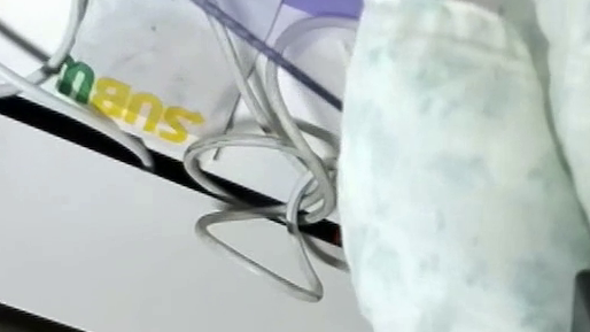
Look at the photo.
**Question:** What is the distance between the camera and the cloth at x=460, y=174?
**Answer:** Close to 17.7 cm.

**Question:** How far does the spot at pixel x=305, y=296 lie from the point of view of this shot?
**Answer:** Close to 71.7 cm.

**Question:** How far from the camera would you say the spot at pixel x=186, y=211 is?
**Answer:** 71.1 cm.

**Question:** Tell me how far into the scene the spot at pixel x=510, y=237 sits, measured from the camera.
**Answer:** That's 16.9 cm.

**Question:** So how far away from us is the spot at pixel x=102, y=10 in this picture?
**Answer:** Roughly 65.4 cm from the viewpoint.

